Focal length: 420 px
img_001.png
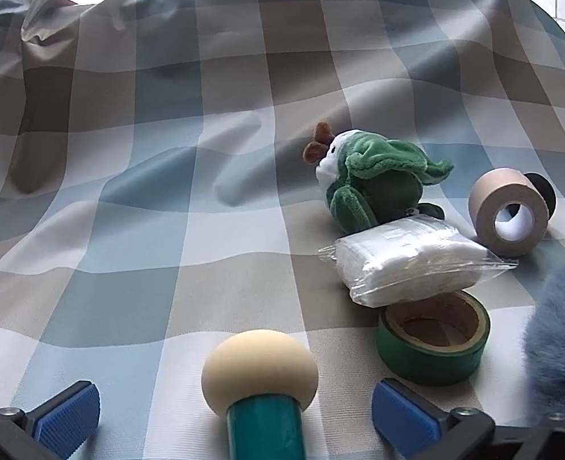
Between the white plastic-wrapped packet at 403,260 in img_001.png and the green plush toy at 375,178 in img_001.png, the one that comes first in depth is the white plastic-wrapped packet.
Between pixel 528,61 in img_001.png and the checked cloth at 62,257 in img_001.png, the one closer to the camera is the checked cloth at 62,257 in img_001.png.
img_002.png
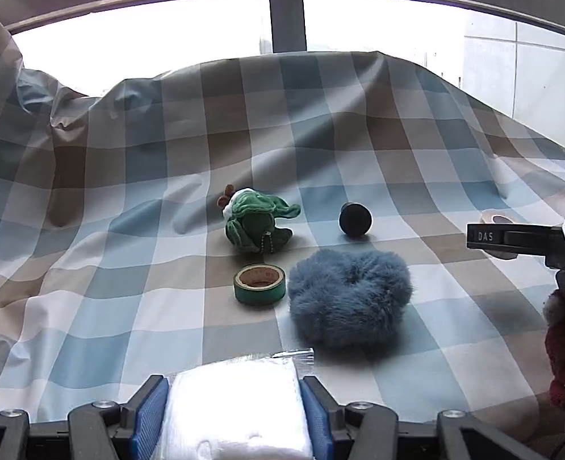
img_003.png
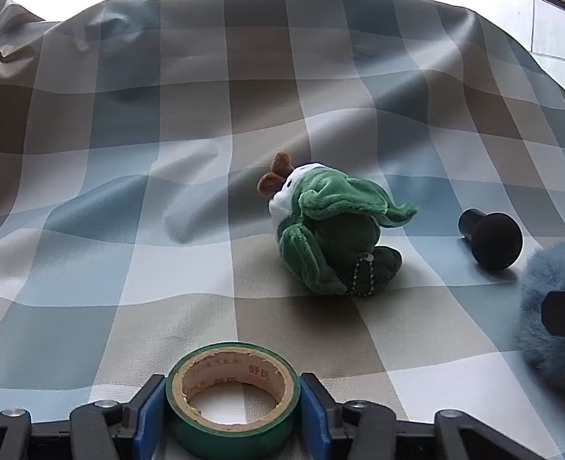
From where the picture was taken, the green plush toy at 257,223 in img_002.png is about 0.455 metres away.
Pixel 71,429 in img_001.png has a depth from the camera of 0.102 metres.
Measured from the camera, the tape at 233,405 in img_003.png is 0.144 metres away.
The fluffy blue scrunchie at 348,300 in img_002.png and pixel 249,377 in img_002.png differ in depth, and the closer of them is pixel 249,377 in img_002.png.
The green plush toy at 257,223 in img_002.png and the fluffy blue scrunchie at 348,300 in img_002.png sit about 0.174 metres from each other.
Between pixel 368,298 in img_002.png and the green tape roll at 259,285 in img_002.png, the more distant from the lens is the green tape roll at 259,285 in img_002.png.
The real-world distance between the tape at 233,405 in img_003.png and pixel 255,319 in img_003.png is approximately 0.060 metres.
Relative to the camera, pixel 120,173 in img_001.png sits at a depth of 0.295 metres.
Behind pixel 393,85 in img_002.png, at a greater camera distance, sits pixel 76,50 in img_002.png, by 0.136 metres.
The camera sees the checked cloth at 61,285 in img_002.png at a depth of 0.399 metres.
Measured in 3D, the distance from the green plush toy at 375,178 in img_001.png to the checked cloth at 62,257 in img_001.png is 0.187 metres.
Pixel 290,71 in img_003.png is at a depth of 0.384 metres.
